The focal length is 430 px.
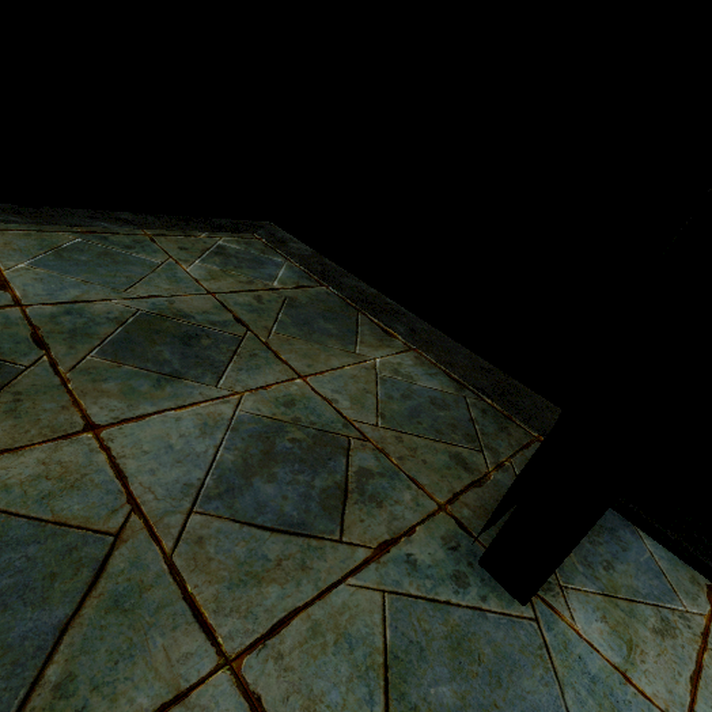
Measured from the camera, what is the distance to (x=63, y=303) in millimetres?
2803

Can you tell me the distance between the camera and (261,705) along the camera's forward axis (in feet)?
4.20

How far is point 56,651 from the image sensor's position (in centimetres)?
127

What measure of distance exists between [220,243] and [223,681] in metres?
3.95

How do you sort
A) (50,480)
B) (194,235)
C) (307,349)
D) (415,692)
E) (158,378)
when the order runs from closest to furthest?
(415,692) → (50,480) → (158,378) → (307,349) → (194,235)

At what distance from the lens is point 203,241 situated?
14.5 feet

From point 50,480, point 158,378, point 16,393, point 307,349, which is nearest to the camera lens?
point 50,480

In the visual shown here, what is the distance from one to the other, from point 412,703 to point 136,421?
1664 millimetres

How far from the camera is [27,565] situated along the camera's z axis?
1.45 metres

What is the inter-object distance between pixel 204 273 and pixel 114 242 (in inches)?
31.6

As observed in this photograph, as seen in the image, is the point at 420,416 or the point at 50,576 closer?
the point at 50,576

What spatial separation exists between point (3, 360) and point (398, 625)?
225 cm

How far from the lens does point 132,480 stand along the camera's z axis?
183 centimetres

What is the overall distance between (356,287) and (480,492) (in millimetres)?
2582

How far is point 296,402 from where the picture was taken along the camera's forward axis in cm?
260

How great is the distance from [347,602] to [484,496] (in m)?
1.05

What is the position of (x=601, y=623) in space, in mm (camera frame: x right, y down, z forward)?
(1090, 1186, 1852)

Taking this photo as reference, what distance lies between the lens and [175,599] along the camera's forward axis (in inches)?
58.1

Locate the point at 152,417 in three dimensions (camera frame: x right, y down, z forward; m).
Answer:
(-1.00, 0.31, 2.17)

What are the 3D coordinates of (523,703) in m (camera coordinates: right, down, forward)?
(0.60, 1.23, 1.48)

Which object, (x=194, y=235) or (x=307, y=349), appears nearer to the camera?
(x=307, y=349)

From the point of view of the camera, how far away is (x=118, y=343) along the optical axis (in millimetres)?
2616

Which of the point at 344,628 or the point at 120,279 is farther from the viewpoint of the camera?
the point at 120,279
